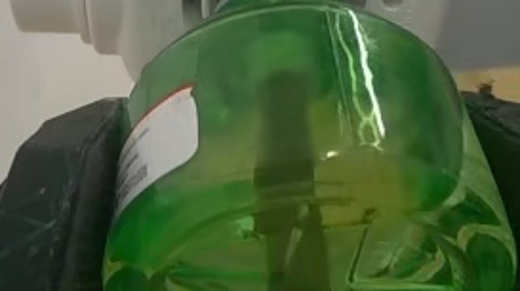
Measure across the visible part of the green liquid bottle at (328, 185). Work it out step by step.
Physical size ≈ 3.8 cm
Edges: (117, 193), (492, 179)
Size in the image = sqrt((492 - 117)^2 + (193 - 179)^2) = 375 px
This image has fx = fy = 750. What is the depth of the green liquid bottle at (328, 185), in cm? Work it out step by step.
Depth = focal length * physical size / size in the image = 750 * 3.8 / 375 = 7.6 cm
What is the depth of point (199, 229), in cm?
7.1
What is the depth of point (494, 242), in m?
0.072
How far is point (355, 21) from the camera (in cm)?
8.5
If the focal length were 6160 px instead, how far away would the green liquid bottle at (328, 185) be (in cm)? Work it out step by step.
Depth = focal length * physical size / size in the image = 6160 * 3.8 / 375 = 62.4 cm
